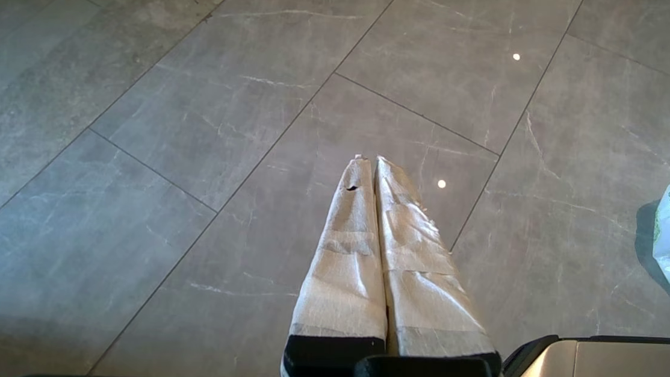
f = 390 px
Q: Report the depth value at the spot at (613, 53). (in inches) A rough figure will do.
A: 37
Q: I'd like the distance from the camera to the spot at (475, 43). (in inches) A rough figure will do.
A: 37
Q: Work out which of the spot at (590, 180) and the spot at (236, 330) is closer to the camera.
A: spot at (236, 330)
